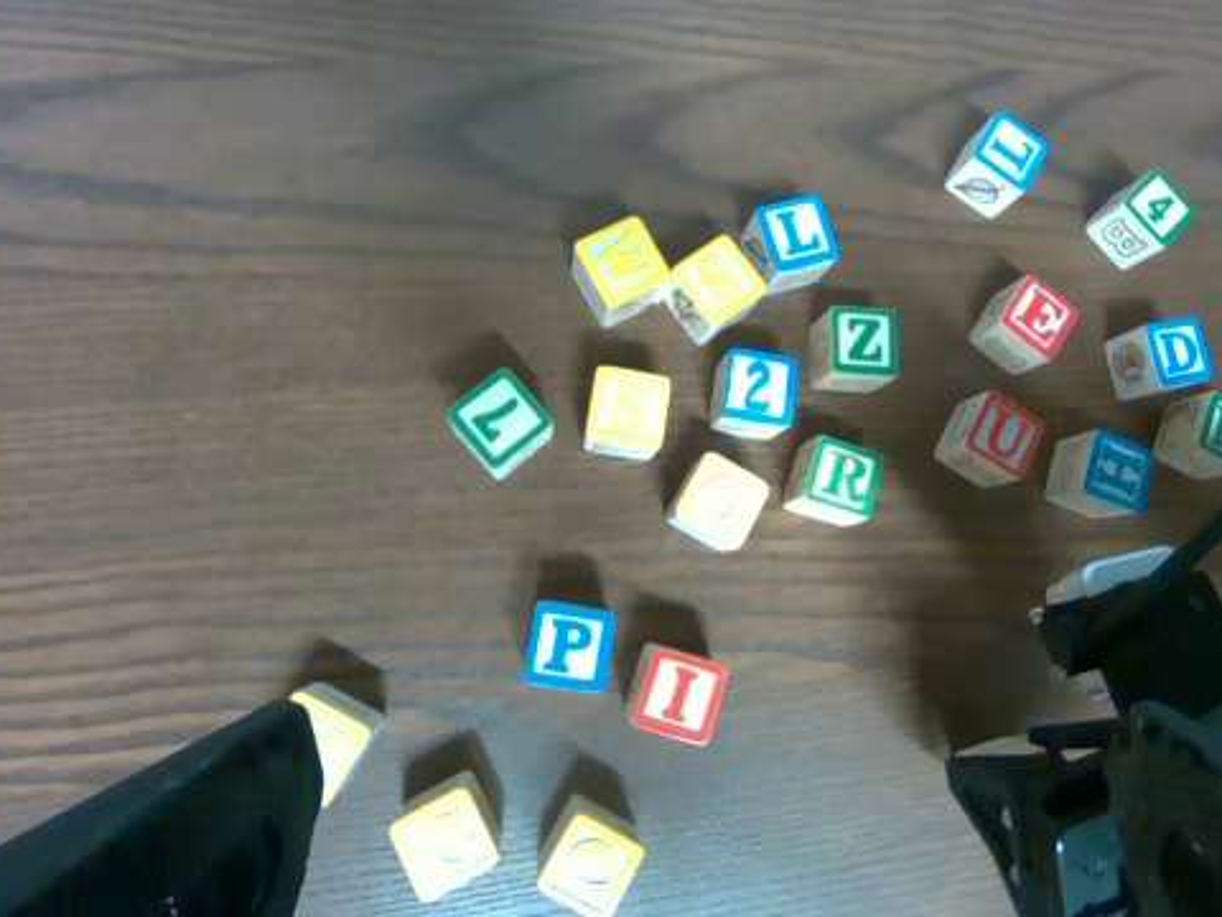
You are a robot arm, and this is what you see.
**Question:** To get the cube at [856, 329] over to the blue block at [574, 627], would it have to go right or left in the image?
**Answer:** Left

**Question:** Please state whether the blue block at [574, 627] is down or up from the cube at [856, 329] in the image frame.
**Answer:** Down

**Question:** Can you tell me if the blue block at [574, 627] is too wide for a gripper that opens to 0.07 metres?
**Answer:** No

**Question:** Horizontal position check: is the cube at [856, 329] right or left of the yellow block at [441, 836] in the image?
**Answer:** Right

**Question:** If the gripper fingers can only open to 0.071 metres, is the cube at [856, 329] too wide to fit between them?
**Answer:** No

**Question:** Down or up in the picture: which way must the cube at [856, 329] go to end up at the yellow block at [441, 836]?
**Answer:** Down

